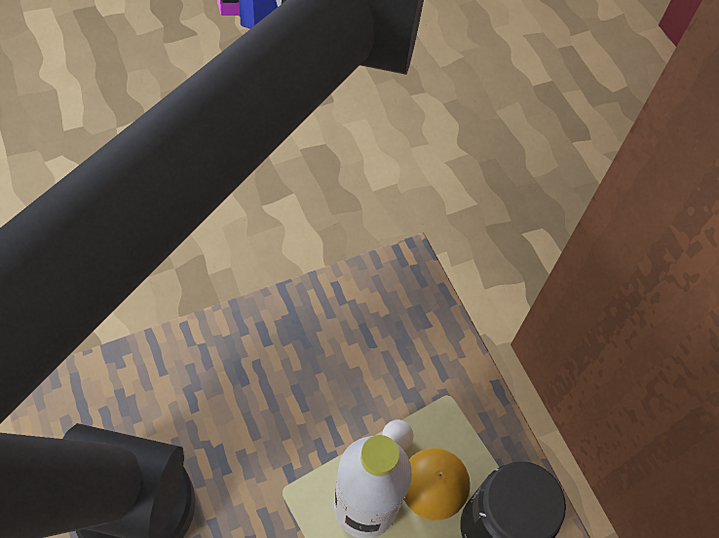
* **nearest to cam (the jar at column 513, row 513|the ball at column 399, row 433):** The jar.
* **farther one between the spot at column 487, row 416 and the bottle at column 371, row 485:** The spot at column 487, row 416.
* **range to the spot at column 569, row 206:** 172.8 centimeters.
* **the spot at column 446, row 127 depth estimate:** 181.8 centimeters.
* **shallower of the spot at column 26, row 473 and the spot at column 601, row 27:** The spot at column 26, row 473.
